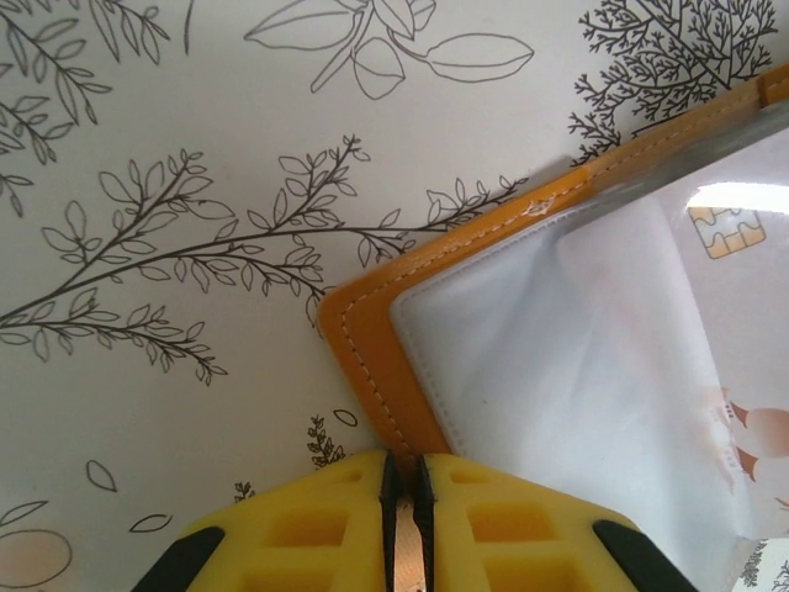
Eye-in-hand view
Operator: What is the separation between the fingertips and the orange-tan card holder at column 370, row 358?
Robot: 2.5cm.
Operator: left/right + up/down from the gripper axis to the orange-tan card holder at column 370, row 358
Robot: 0.7cm to the left, then 2.3cm up.
